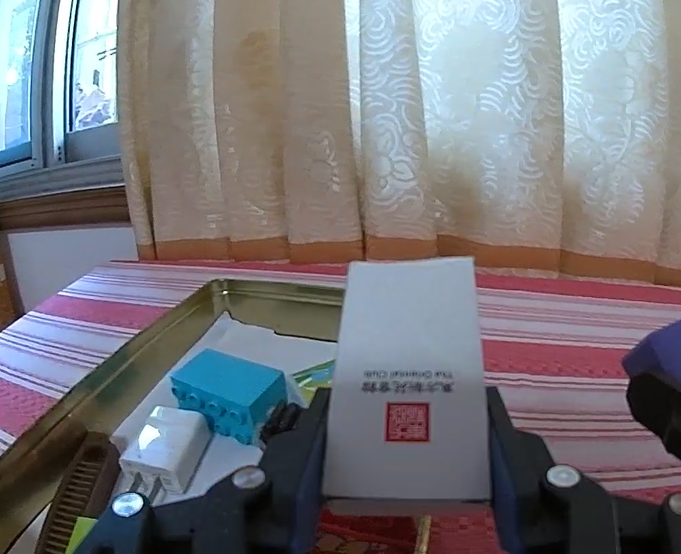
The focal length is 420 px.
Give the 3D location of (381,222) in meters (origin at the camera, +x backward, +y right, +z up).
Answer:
(-0.488, 0.048, 0.064)

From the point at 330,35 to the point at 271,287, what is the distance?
0.948ft

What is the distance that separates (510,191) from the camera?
0.44 m

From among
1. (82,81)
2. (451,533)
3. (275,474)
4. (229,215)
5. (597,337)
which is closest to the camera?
(275,474)

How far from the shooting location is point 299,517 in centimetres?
7.2

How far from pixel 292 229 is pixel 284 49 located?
218mm

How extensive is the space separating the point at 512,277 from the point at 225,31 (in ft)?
1.51

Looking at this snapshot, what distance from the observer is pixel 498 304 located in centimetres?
40.9

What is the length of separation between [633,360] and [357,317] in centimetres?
9.0

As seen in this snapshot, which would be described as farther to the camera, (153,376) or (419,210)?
(419,210)

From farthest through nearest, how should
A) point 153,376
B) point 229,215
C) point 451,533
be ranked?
point 229,215, point 153,376, point 451,533

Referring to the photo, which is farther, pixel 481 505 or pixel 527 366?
pixel 527 366

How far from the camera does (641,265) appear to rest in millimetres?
447

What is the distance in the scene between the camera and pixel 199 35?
419 mm

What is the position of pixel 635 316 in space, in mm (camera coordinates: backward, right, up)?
(-369, 319, -41)

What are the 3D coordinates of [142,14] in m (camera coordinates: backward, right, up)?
(-0.428, -0.280, 0.346)

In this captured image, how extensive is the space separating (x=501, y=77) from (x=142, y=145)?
461 mm

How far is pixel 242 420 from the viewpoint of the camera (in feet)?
0.70

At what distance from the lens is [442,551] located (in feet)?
0.52

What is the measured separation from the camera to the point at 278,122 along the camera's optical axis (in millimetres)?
467

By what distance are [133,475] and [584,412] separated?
11.22 inches

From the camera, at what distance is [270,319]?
34.0 centimetres

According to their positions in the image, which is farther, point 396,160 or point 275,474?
point 396,160
